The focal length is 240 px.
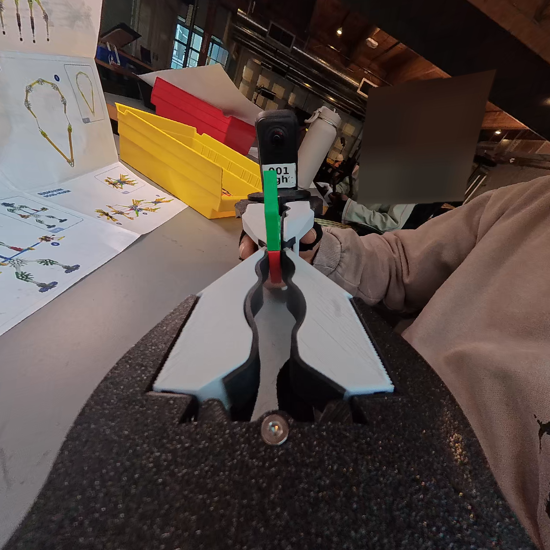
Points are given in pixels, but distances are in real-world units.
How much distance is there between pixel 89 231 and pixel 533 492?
0.50 metres

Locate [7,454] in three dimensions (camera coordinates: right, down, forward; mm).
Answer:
(-140, 94, 129)

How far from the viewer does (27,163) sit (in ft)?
1.03

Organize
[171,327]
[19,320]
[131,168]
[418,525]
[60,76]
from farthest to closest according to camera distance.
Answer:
[131,168]
[60,76]
[19,320]
[171,327]
[418,525]

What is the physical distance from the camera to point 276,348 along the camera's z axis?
26.8 centimetres

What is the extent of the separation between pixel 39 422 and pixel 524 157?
7055mm

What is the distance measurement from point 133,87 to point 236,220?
3.57m

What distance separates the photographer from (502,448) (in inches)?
8.19

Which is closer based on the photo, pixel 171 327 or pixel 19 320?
pixel 171 327

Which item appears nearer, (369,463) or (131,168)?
(369,463)

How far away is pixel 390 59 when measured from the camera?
487.1cm

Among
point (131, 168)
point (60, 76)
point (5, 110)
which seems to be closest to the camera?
point (5, 110)

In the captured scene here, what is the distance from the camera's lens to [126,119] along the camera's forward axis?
480 millimetres

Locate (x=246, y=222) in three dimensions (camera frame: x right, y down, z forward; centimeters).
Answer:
(-2.4, -4.5, 20.4)

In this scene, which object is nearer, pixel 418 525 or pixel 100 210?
pixel 418 525

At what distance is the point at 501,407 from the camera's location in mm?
214

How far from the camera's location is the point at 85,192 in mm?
366

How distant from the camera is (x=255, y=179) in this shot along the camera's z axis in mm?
606

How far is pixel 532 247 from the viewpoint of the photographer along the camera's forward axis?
0.26m

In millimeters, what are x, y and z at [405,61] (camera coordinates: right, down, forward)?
(2563, -4200, 4701)

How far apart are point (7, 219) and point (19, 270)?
0.293ft

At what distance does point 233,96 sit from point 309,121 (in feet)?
0.80

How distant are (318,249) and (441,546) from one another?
32.9 centimetres
